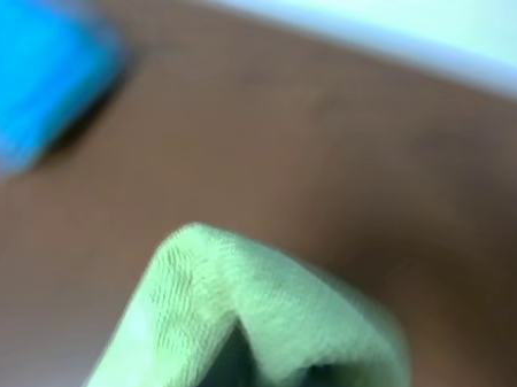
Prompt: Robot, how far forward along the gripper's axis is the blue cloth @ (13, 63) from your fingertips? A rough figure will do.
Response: The blue cloth @ (13, 63) is 27 centimetres ahead.

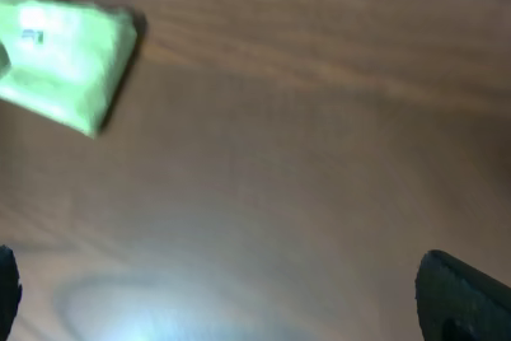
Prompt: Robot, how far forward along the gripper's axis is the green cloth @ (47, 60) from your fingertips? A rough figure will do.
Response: The green cloth @ (47, 60) is 30 centimetres ahead.

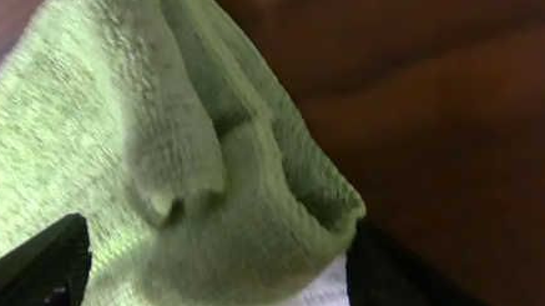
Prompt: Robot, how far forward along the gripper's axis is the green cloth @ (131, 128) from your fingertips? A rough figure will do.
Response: The green cloth @ (131, 128) is 2 centimetres ahead.

